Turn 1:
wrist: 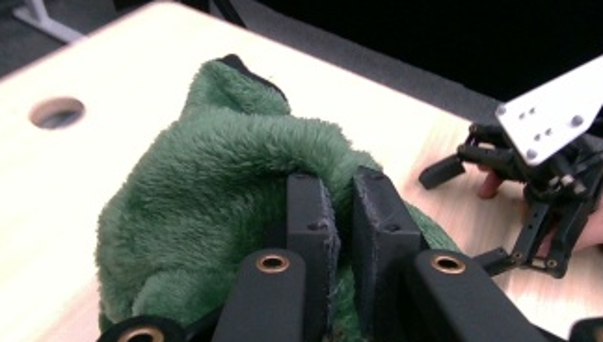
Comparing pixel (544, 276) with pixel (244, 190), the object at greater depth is pixel (544, 276).
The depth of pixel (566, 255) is 284 millimeters.
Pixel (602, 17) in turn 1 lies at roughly 1192 millimeters from the camera.
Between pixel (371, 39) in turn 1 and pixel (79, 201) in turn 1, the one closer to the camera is pixel (79, 201) in turn 1.
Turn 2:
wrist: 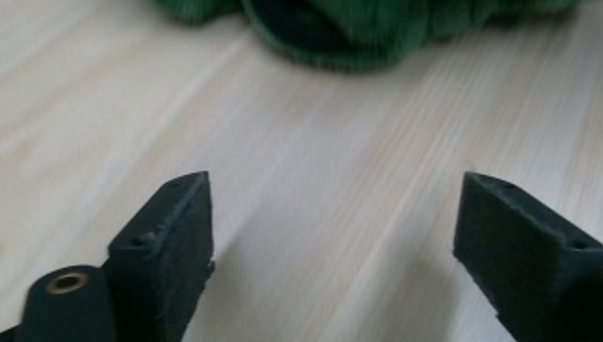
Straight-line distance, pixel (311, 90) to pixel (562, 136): 85 millimeters.
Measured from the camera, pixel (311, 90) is 143 millimeters away.
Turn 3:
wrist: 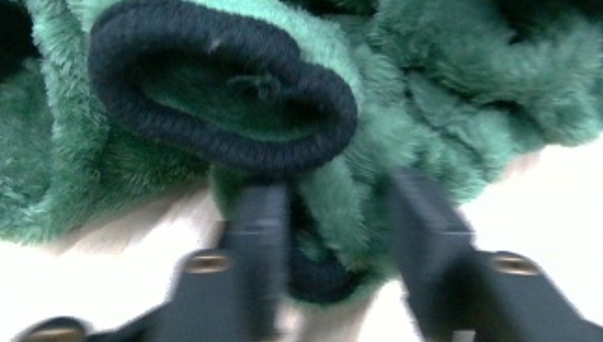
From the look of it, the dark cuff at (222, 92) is 85 millimeters from the camera.
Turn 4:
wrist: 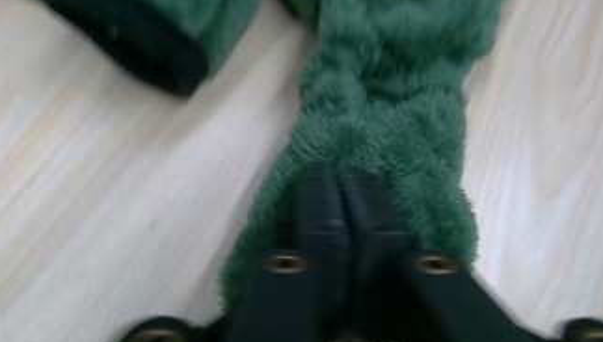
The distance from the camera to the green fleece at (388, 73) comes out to 126 millimeters.
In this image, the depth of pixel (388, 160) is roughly 102 millimeters.
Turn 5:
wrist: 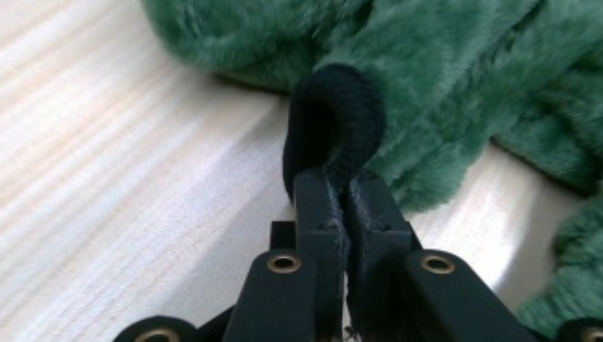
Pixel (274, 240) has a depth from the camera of 84 millimeters.
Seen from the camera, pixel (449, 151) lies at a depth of 117 millimeters.
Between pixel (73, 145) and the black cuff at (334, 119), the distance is 89 millimeters.
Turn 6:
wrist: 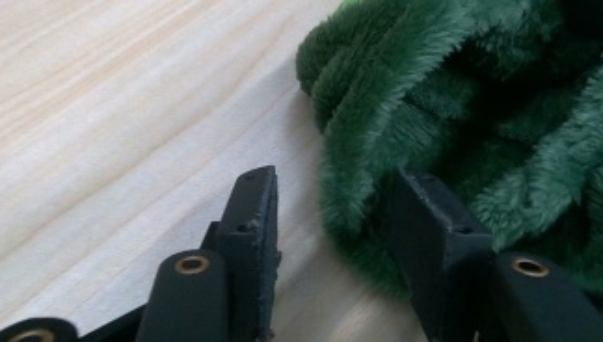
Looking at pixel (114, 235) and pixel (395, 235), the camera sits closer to pixel (395, 235).
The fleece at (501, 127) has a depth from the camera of 121 millimeters.
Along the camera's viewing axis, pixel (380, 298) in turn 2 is 107 millimeters out.
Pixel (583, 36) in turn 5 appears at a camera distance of 121 millimeters.
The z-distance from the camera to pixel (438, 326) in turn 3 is 79 millimeters.
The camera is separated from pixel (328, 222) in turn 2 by 118 millimeters.
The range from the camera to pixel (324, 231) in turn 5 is 77 millimeters.
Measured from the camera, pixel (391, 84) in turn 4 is 124 millimeters away.
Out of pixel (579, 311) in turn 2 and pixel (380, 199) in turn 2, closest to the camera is pixel (579, 311) in turn 2.
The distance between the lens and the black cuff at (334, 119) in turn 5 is 94 millimeters.
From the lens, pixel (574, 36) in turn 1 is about 1256 millimeters away.
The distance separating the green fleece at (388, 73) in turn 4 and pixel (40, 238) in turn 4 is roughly 112 millimeters.
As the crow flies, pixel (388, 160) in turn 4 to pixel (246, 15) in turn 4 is 80 millimeters.
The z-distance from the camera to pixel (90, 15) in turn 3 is 79 millimeters.
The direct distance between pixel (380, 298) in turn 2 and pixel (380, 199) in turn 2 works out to 29 millimeters.
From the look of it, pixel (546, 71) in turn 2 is 148 millimeters from the camera.
